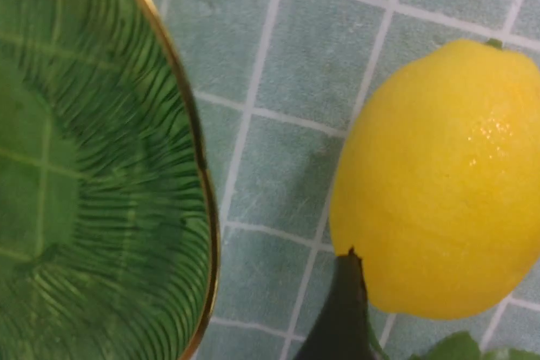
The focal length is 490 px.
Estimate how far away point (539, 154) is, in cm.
12.8
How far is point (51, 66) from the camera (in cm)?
19.8
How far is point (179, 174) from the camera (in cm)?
18.6
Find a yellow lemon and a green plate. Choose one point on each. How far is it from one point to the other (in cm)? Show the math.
Yellow lemon: at (449, 193), depth ≈ 12.7 cm
Green plate: at (81, 247), depth ≈ 22.5 cm
Gap in the image plane ≈ 14.0 cm
Depth gap = 22.5 − 12.7 = 9.8 cm
Total distance = √(gap in the image plane² + depth gap²) = √(14.0² + 9.8²) = 17.1 cm
